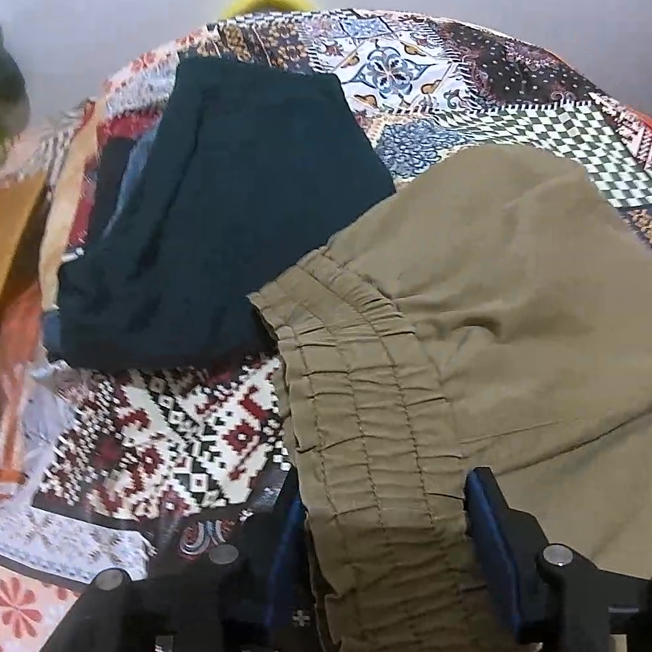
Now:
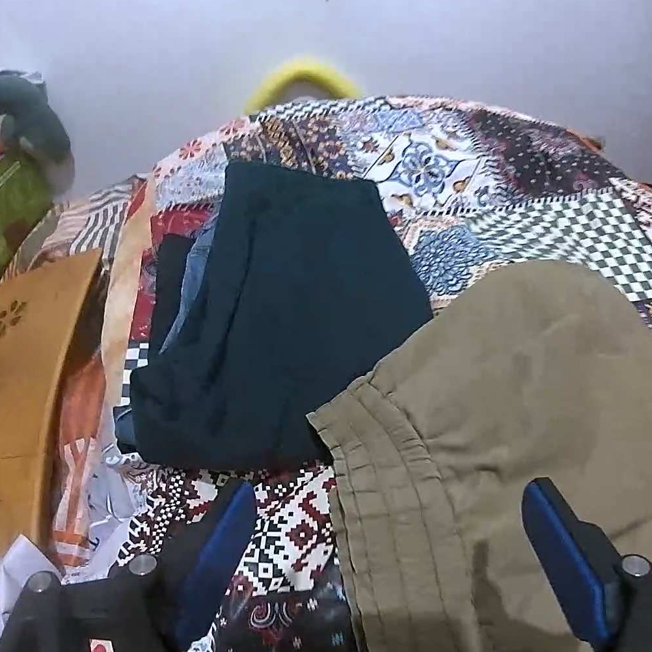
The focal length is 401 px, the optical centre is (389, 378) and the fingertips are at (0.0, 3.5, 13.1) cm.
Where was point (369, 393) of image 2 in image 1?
[323, 265]
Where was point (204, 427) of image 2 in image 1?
[134, 320]
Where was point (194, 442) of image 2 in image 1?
[122, 338]
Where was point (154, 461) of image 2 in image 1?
[81, 366]
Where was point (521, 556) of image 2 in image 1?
[524, 437]
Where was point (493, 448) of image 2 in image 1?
[482, 303]
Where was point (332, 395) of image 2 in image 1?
[278, 273]
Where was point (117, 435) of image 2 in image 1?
[45, 344]
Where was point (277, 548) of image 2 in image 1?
[212, 454]
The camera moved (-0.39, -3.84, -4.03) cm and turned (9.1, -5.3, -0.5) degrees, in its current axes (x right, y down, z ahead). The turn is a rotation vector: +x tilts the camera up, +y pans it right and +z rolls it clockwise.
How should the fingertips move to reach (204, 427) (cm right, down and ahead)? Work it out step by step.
In image 1: (134, 320)
Lens distortion: too large to triangulate
Estimated depth ≈ 26.4 cm
Right of the camera ≈ -13.2 cm
Down from the camera ≈ 3.5 cm
Offset = (right, down, depth) − fingertips = (-13.2, 3.5, 26.4) − (0.0, 3.5, 13.1) = (-13.2, 0.0, 13.3) cm
Would closing now pinch that exact spot? no
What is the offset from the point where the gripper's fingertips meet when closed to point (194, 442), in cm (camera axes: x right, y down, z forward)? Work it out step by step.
In image 1: (122, 338)
Lens distortion: too large to triangulate
Estimated depth ≈ 25.9 cm
Right of the camera ≈ -13.9 cm
Down from the camera ≈ 4.6 cm
Offset = (right, down, depth) − fingertips = (-13.9, 4.6, 25.9) − (0.0, 3.5, 13.1) = (-13.9, 1.1, 12.8) cm
Would closing now pinch that exact spot? no
